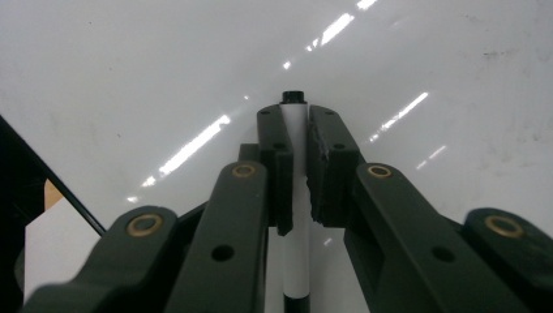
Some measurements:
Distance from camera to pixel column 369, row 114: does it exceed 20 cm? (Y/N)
N
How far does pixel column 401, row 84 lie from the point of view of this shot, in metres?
around 0.111 m
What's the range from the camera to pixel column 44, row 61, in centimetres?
around 10.2 cm
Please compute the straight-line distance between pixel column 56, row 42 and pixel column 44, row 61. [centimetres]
around 0.8 cm
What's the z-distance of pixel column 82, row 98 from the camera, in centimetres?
around 10.4 cm
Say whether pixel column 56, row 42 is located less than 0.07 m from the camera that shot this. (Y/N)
N
